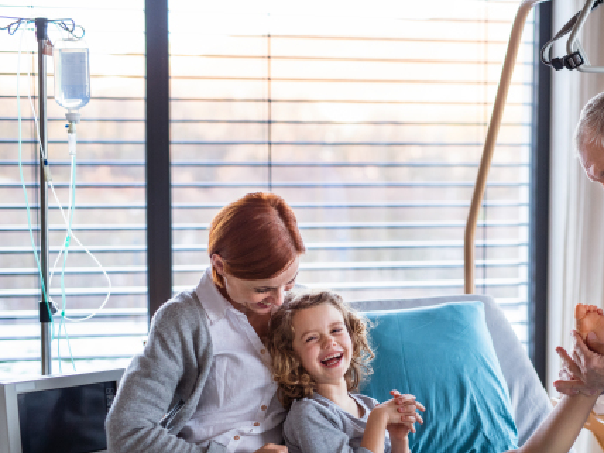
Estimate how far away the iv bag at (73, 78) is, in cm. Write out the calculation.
Endpoints: (71, 39), (73, 109)
Actual size ≈ 20.1 cm
Size in pixels = √((73 - 71)² + (109 - 39)²) = 70 px
Focal length ≈ 730 px
Distance = focal length · actual size / size in pixels = 730 · 20.1 / 70 = 209.6 cm
